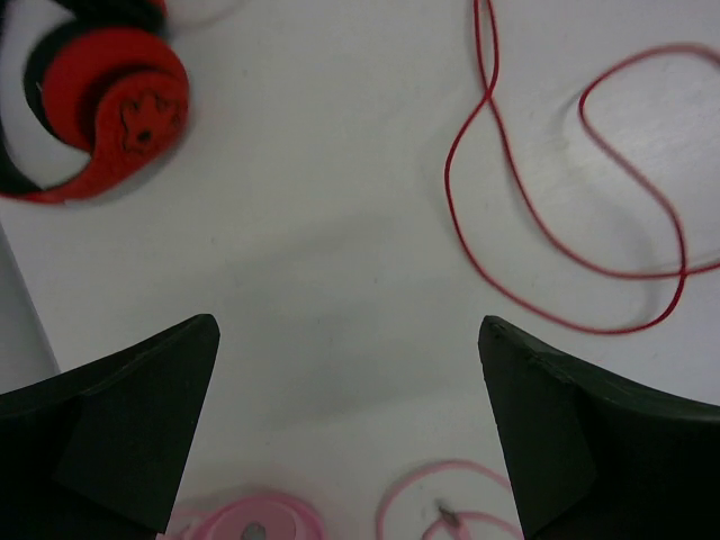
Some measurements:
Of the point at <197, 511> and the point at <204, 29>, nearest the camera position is the point at <204, 29>.
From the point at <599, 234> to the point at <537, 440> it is 20.7 cm.
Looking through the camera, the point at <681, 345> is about 26.7 cm away.
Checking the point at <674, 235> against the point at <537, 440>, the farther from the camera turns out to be the point at <674, 235>.
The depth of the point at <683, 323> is 26.5 cm.
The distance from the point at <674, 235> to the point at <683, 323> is 5.4 cm.
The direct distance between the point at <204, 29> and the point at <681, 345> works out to 37.4 cm.
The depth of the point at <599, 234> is 26.8 cm.
